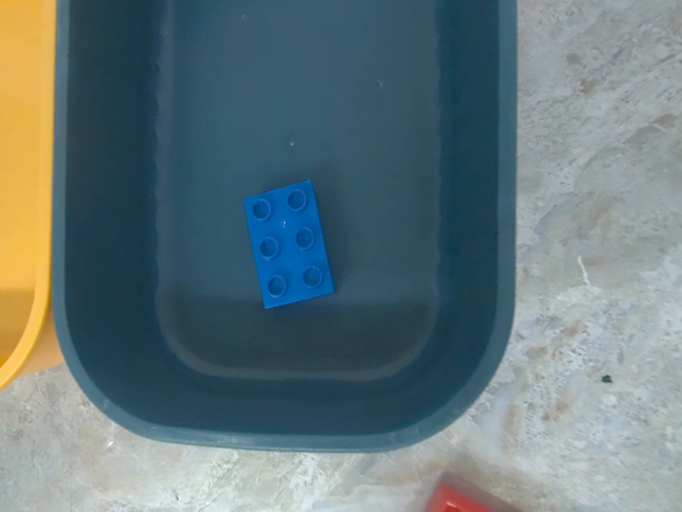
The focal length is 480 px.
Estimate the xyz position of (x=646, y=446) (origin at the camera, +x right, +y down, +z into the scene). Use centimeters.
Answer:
(12.8, 7.7, 21.3)

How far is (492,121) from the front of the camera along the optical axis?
0.171 metres

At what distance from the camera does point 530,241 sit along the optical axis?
225 mm

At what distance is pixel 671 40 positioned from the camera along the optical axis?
0.760 ft

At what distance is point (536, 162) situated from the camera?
0.229 metres

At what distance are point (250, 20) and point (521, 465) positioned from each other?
23.4 cm

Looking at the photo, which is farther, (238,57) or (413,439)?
(238,57)

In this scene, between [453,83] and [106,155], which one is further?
[453,83]

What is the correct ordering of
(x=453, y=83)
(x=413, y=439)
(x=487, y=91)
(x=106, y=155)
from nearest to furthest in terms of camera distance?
(x=413, y=439)
(x=487, y=91)
(x=106, y=155)
(x=453, y=83)

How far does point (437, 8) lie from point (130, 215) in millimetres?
165

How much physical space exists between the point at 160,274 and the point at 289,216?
2.85 inches

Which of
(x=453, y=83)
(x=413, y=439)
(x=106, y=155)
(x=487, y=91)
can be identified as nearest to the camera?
(x=413, y=439)

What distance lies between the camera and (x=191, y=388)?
0.676 feet

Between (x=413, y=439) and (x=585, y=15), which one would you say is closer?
(x=413, y=439)

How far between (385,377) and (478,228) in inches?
2.94

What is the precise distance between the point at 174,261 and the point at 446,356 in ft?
0.440

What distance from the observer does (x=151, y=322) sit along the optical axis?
0.219 meters

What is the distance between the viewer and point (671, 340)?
0.712ft

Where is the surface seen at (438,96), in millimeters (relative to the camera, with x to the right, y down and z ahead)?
(42, -66, 229)

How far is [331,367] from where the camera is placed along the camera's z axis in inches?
8.64

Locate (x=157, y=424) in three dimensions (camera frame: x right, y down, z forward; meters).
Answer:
(-0.066, 0.057, 0.160)

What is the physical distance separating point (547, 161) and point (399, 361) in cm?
10.6

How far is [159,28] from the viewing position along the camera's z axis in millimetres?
240
